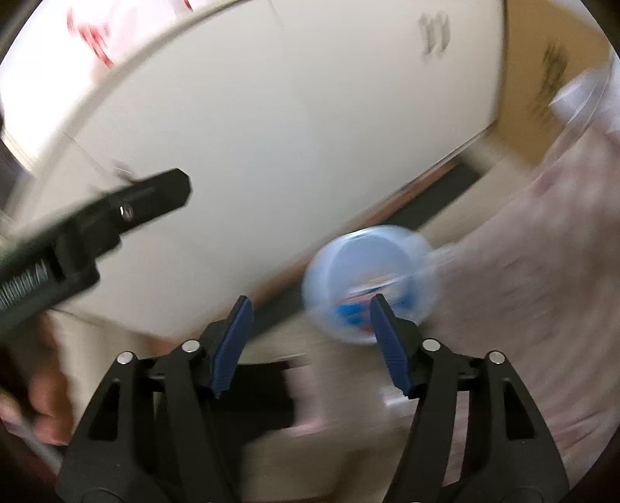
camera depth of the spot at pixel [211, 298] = 696 millimeters
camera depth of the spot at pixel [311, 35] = 298 millimeters
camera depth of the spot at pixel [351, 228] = 809 millimeters
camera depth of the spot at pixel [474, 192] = 758 millimeters
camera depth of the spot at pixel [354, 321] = 634 millimeters
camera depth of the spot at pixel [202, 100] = 303 millimeters
